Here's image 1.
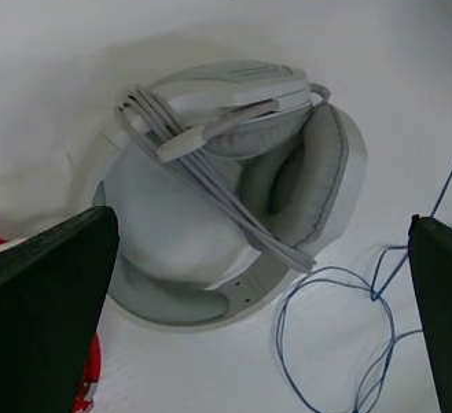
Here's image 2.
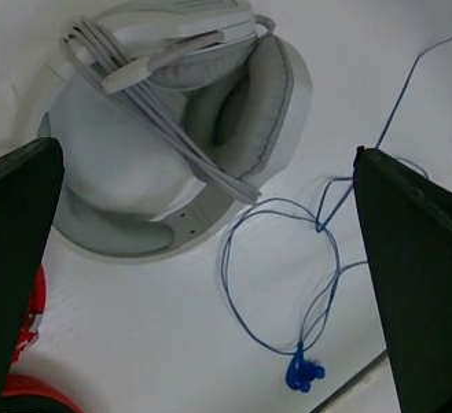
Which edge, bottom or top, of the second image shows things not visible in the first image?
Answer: bottom
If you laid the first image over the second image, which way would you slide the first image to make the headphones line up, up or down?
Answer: up
